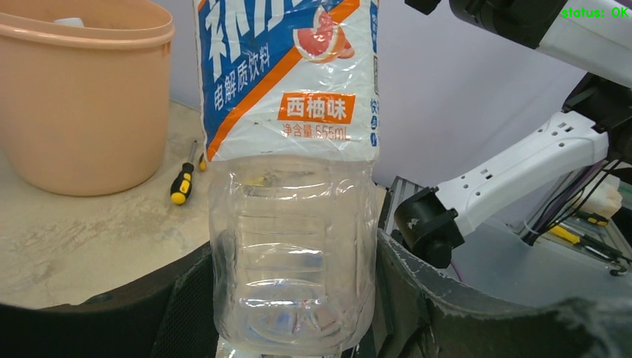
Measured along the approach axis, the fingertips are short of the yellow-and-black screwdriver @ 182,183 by 25.8 centimetres.
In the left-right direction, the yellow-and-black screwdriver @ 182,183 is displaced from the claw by 21.2 centimetres to the left.
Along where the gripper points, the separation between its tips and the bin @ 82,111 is 23.9 centimetres.
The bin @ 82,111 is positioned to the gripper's left.
